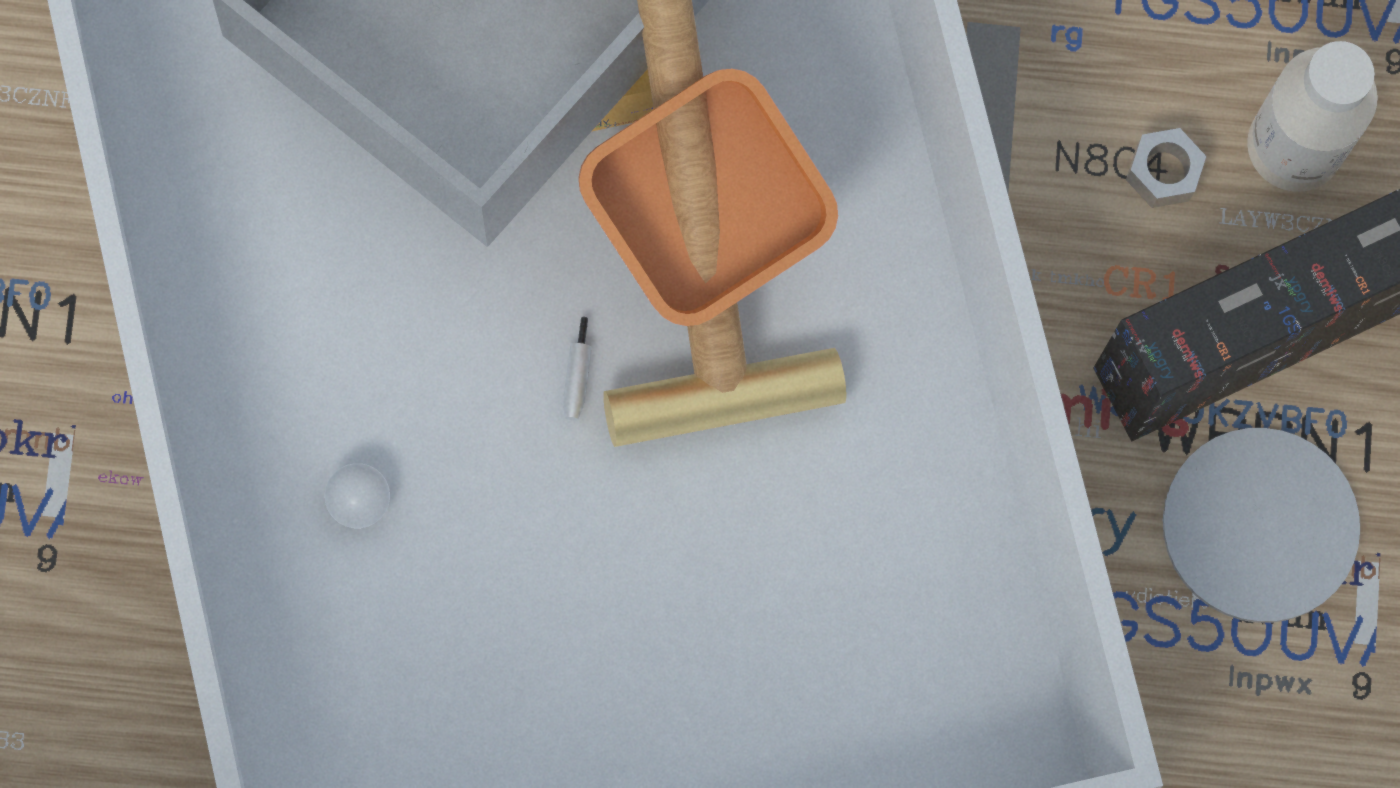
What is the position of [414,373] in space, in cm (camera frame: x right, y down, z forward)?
(-13.4, -1.0, 208.2)

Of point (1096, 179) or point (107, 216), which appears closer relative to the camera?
point (107, 216)

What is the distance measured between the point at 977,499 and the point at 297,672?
0.327 meters

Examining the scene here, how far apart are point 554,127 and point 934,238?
208 millimetres

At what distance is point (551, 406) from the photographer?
6.830 ft

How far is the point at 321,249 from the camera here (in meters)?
2.094

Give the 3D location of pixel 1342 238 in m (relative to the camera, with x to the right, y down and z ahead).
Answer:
(0.293, -0.071, 2.028)

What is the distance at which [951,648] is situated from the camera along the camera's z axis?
6.774ft

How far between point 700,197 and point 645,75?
0.255 ft

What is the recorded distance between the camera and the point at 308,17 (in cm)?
208.3

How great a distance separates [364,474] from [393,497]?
0.031 m

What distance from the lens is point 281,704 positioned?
2042mm

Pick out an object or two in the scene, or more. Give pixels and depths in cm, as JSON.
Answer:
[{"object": "tray", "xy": [752, 200], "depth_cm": 204.4}, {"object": "hammer", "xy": [697, 216], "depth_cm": 203.9}]

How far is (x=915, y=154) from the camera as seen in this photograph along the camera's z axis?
2.120 meters

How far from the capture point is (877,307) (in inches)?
82.74

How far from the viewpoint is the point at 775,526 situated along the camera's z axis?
2.074 meters
